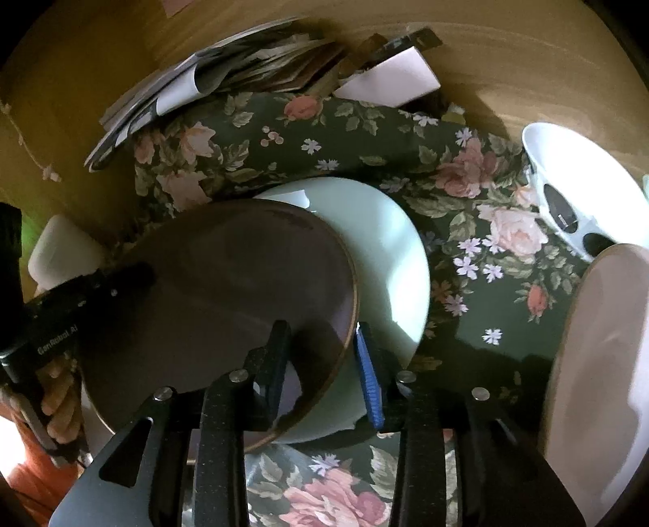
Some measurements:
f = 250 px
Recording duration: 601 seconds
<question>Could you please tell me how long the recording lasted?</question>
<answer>601 seconds</answer>
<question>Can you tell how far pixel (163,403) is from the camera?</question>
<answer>The camera is 0.061 m from pixel (163,403).</answer>
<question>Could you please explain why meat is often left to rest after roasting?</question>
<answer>Resting helps the meat keep its juices when it is cut.</answer>
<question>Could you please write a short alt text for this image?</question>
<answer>Black grippers over plates on a dark floral cloth, seen from above.</answer>
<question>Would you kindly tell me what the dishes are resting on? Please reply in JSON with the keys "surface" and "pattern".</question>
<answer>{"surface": "dark green cloth", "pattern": "floral"}</answer>
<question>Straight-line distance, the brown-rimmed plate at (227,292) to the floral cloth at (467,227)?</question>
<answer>Roughly 0.163 m in a straight line.</answer>
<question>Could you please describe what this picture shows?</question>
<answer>Black gripper jaws reach towards a dark plate overlapping a pale one on a floral cloth, with other pale dishes to the right and a stack of papers behind.</answer>
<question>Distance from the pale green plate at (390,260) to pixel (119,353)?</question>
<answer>Best guess: 0.185 m.</answer>
